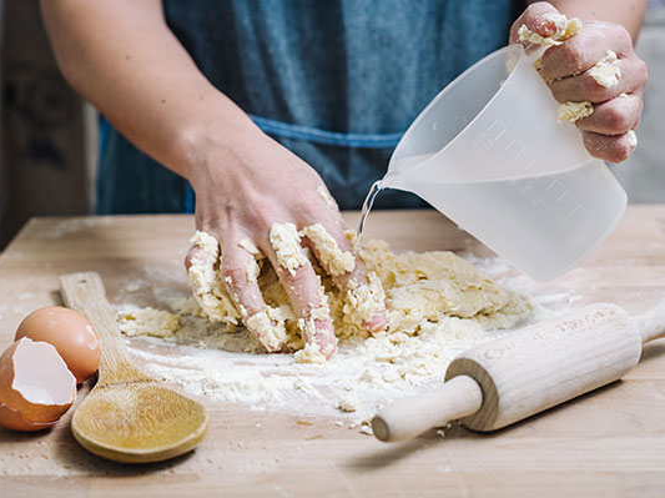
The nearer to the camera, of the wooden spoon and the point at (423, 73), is the wooden spoon.
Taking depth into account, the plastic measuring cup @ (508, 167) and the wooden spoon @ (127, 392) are 28.2 cm apart.
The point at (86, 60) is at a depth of 96.4 cm.
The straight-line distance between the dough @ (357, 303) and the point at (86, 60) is 32.8 cm.
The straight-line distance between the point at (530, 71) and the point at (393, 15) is 26.6 cm.
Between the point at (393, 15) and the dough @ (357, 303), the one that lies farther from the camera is the point at (393, 15).
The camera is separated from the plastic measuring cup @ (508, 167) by 76.6 cm.
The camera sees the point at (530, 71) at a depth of 75.7 cm.
